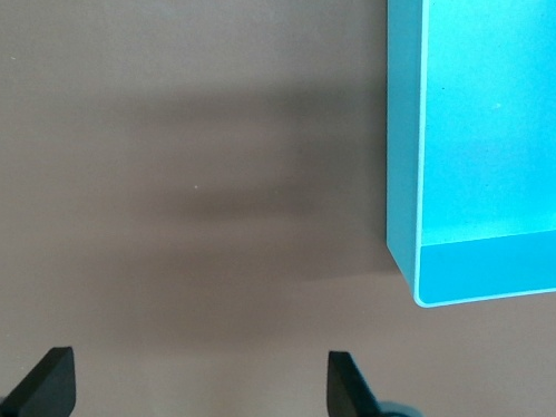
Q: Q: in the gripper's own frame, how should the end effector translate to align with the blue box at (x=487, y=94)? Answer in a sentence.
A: The planar move that aligns the end effector with the blue box is 0.271 m right and 0.139 m up.
